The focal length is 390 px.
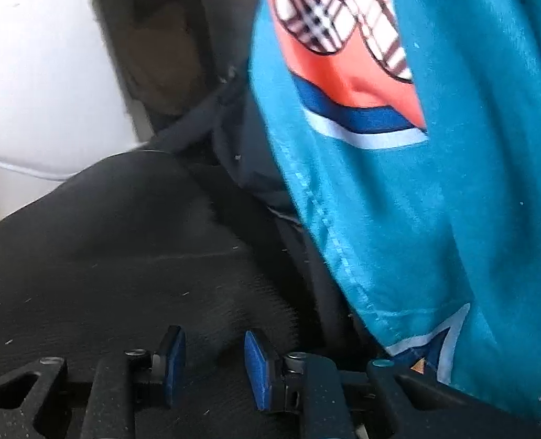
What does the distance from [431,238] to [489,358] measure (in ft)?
0.205

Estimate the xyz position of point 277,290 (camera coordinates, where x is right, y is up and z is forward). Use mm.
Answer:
(4, -41, 226)

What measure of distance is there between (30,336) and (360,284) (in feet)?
0.559

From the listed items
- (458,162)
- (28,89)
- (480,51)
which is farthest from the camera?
(28,89)

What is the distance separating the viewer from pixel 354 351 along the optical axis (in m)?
0.201

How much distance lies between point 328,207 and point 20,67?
1.052 feet

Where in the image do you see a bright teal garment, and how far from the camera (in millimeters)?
(436, 150), 115 millimeters

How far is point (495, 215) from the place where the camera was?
4.29 inches

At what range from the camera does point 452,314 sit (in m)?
0.163

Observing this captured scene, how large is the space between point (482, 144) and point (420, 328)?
9.7 centimetres

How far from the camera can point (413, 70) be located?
0.107 meters

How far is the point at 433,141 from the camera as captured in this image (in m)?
0.115

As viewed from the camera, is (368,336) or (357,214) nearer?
(357,214)

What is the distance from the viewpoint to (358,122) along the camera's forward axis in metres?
0.152

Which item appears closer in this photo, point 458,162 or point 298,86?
point 458,162

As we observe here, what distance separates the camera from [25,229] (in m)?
0.232

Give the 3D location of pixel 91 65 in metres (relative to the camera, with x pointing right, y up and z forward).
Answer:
(-0.166, 0.152, 0.328)

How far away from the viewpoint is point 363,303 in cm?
17.4
